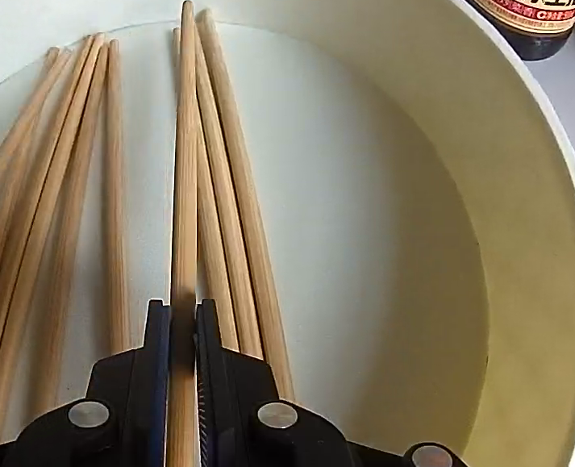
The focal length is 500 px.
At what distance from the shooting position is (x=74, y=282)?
0.168 m

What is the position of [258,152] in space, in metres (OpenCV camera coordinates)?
(-0.010, -0.030, 0.182)

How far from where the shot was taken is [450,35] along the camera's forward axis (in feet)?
0.453

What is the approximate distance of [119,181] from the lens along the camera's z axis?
17.9 cm

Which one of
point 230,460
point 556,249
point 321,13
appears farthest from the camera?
point 321,13

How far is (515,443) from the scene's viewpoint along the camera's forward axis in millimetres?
112

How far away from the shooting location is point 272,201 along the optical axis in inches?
6.88

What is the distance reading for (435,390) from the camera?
14.8 cm

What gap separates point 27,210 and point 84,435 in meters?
0.132

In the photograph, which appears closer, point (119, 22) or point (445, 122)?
point (445, 122)

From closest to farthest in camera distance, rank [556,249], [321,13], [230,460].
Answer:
[230,460] < [556,249] < [321,13]

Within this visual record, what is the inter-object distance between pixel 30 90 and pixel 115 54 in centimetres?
4.6

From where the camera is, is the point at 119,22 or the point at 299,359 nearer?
the point at 299,359

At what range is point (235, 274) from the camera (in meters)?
0.159

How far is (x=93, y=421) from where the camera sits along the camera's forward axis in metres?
0.072

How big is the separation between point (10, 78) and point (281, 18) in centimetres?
13.5

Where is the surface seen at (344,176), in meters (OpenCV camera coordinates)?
(0.021, -0.020, 0.176)

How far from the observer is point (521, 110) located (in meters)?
0.123

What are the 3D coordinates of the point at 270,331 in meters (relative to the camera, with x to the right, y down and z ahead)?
(-0.005, 0.030, 0.153)

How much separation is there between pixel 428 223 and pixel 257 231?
0.195 feet

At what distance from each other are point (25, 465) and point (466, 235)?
0.487 ft
